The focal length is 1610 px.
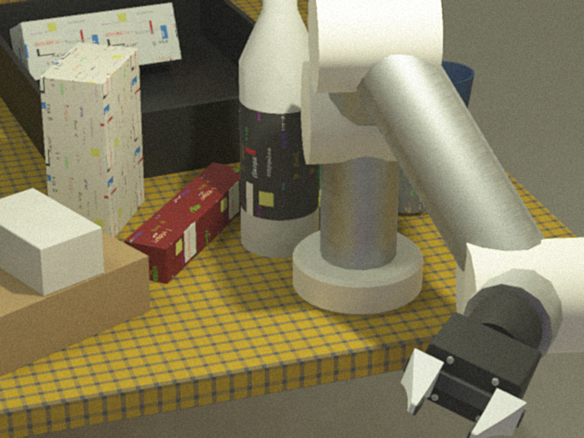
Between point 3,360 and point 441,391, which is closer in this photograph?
point 441,391

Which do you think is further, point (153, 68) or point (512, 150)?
point (512, 150)

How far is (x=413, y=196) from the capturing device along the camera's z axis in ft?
5.302

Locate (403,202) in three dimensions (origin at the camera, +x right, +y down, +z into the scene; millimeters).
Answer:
(112, -17, 1619)

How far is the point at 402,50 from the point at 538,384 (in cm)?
140.3

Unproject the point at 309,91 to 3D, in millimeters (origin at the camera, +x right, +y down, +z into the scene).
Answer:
(15, -109, 1376)

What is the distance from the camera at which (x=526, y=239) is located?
4.127 ft

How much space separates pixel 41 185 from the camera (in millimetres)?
1693

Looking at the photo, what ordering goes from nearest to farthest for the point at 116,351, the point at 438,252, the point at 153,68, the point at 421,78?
the point at 421,78 < the point at 116,351 < the point at 438,252 < the point at 153,68

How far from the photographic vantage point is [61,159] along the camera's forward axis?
154.9cm

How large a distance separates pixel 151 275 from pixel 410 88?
0.353 meters

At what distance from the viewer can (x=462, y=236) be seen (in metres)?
1.266

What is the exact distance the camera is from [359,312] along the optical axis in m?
1.445

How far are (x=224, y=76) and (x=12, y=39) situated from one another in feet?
0.845

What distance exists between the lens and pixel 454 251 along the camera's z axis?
1279 millimetres

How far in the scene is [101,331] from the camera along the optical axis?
4.668 ft

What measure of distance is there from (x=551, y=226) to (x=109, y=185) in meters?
0.440

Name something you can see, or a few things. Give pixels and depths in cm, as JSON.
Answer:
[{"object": "box", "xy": [94, 133], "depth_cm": 152.7}]
